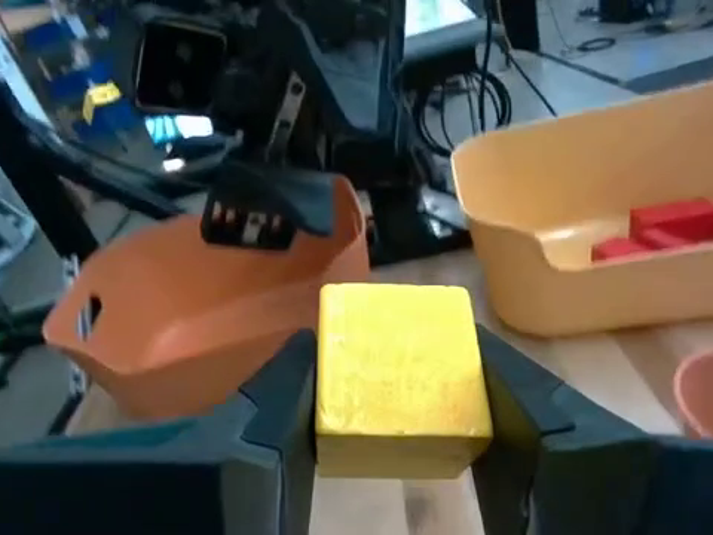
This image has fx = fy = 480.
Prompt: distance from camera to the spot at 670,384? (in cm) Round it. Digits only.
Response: 35

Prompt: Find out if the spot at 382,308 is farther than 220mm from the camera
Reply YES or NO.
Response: NO.

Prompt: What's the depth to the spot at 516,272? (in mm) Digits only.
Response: 372

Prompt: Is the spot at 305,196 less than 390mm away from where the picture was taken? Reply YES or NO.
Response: YES.

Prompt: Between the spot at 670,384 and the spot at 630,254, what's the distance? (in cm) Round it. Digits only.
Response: 12

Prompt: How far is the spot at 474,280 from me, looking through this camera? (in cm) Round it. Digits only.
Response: 51

